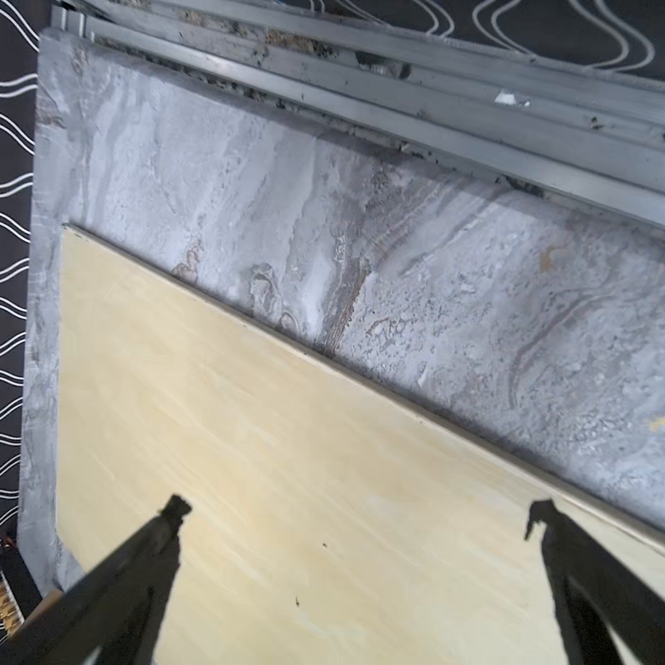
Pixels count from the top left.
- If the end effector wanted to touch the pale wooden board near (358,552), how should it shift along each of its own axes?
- 0.003 metres left / 0.097 metres down / 0.062 metres forward
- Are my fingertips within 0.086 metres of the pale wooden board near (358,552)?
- no
